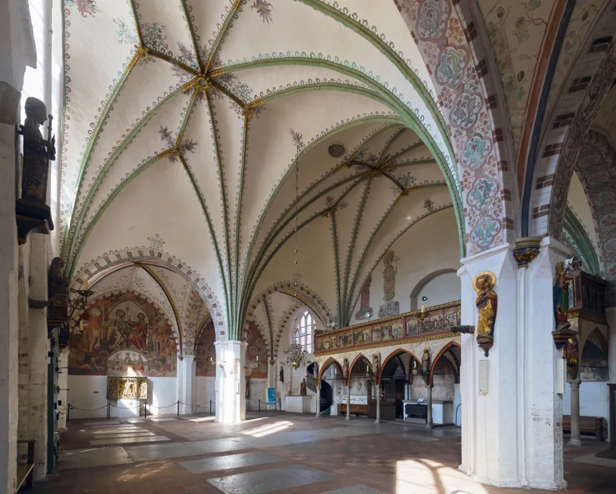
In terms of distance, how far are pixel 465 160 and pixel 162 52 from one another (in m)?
8.27

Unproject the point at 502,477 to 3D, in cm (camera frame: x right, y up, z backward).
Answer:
(298, -354, -768)

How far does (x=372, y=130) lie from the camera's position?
49.9ft

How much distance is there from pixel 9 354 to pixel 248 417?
1880 cm

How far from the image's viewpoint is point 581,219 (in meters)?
14.3

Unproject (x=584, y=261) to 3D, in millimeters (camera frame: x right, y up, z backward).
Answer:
(8117, -424, -14688)

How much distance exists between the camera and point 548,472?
7477 millimetres

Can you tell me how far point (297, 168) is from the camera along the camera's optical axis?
54.1 feet

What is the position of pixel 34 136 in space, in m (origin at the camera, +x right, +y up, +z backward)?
(-2.43, 0.99, -4.45)

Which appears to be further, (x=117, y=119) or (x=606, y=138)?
(x=117, y=119)

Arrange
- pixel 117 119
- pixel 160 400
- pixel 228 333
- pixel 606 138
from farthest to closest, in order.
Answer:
pixel 160 400
pixel 228 333
pixel 117 119
pixel 606 138

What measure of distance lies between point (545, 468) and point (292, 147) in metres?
11.0

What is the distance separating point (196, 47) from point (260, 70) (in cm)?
171

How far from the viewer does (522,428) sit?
7.75 meters

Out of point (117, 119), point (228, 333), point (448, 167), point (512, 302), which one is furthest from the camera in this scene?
point (228, 333)

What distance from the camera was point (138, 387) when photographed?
1030 inches

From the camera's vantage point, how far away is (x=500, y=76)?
8.28 metres

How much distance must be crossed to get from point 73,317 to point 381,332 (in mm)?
13651

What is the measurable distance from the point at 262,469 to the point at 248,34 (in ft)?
32.0

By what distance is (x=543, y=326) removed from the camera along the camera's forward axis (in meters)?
7.86

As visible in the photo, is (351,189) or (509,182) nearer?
(509,182)

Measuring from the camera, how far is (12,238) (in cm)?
386
